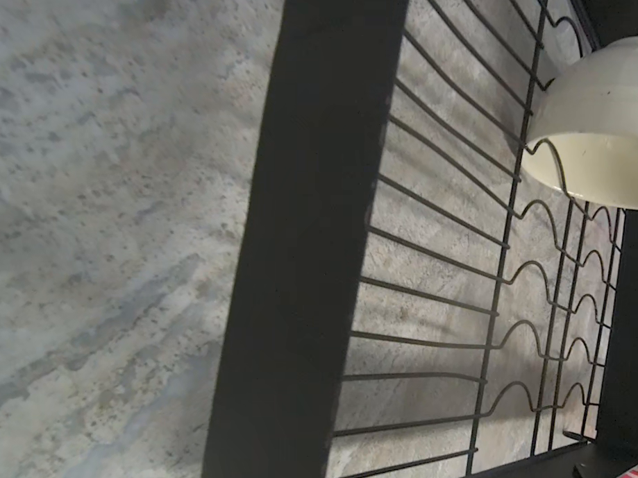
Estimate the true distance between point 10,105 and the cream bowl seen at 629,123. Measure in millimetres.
222
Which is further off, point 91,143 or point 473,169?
point 473,169
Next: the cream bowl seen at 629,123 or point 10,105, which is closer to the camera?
point 10,105
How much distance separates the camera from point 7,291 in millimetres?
129
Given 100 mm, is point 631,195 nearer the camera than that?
no
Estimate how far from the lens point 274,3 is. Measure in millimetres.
169
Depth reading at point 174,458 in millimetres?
154
